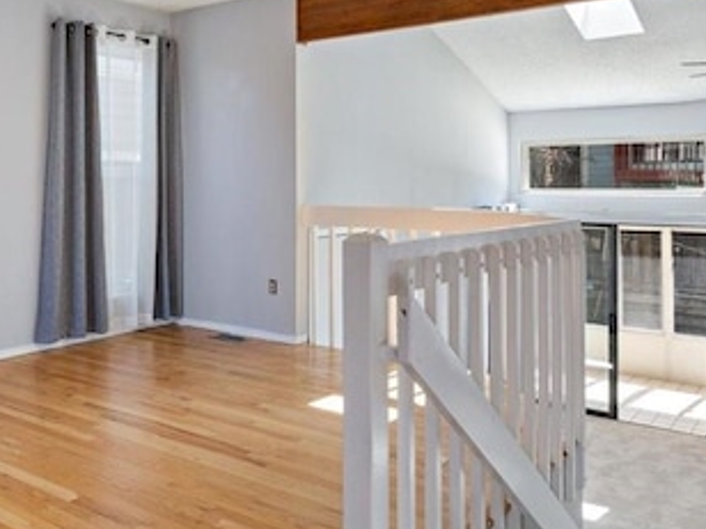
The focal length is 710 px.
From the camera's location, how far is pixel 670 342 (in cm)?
919

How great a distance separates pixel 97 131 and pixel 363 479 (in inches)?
135

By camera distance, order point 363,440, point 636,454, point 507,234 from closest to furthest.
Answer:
1. point 363,440
2. point 507,234
3. point 636,454

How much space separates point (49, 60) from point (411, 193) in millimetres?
3801

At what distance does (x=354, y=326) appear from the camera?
6.16ft

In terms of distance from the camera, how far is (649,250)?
359 inches

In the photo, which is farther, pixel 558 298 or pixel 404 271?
pixel 558 298

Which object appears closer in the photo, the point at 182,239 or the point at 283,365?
the point at 283,365

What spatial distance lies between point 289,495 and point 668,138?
25.3 feet

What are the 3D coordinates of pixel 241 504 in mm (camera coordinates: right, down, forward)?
(-383, 799, 2491)

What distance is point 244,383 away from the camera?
3.85 metres

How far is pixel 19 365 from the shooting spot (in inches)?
161

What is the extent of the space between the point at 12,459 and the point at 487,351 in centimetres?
184

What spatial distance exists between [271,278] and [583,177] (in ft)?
19.7

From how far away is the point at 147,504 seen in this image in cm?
246

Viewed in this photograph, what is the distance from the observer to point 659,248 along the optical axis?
905 cm

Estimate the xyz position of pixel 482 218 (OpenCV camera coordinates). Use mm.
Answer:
(805, -306, 4617)

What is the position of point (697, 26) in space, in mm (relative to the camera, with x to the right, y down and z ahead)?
(3193, -2243, 6777)

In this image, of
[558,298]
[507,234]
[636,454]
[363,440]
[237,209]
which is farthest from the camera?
[636,454]

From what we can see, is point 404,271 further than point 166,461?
No

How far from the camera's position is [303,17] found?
15.3 ft

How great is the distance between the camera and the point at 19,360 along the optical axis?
4.19 meters

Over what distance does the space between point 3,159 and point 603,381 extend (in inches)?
262
